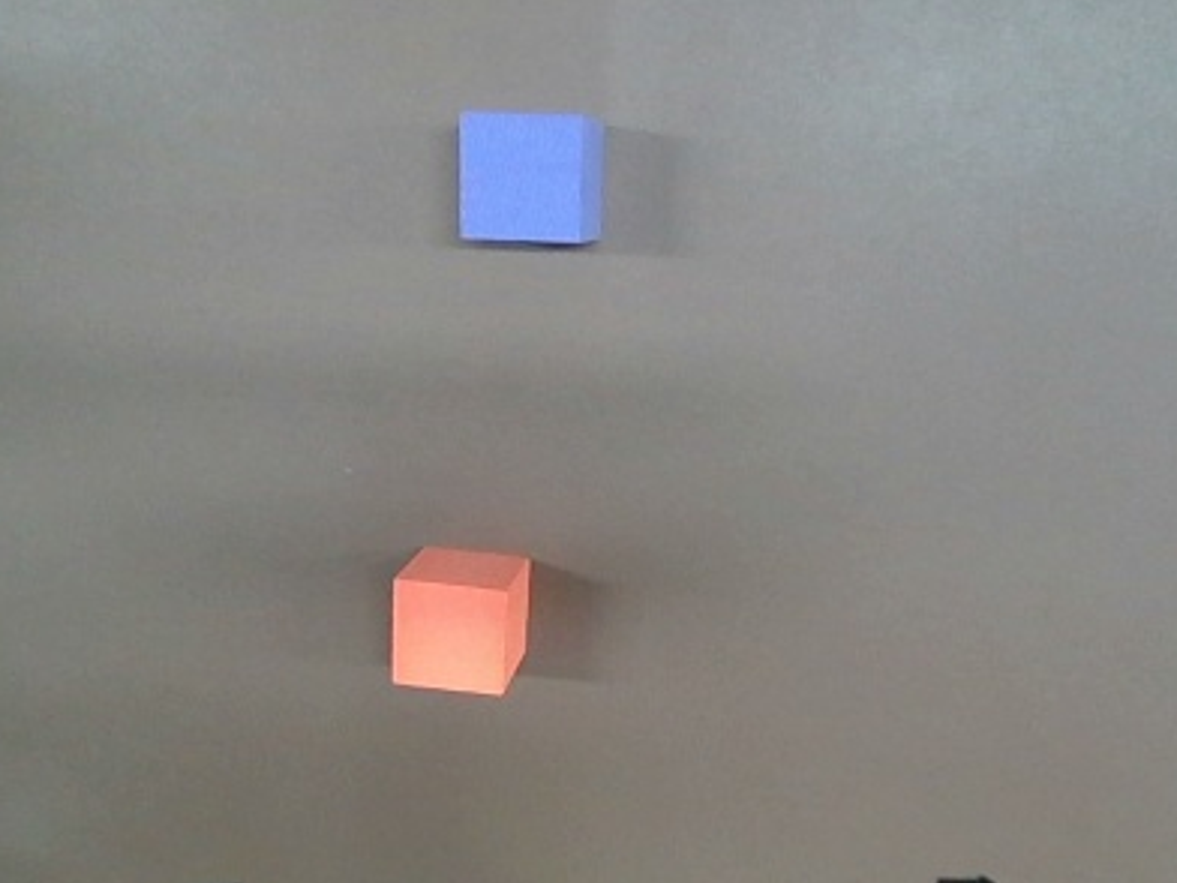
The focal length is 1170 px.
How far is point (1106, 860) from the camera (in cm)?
67.5
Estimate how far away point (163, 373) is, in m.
0.67
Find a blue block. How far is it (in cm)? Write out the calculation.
Position in the image: (526, 166)
Edge pixels: (460, 178), (602, 178)
Apparent size = 602 - 460 = 142 px
Physical size ≈ 6.9 cm
Distance = focal length · physical size / apparent size = 1170 · 6.9 / 142 = 56.9 cm
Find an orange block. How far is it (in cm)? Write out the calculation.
Position in the image: (460, 626)
Edge pixels: (454, 688), (465, 551)
Apparent size = √((465 - 454)² + (688 - 551)²) = 137 px
Physical size ≈ 7.6 cm
Distance = focal length · physical size / apparent size = 1170 · 7.6 / 137 = 64.9 cm
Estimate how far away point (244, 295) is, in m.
0.65
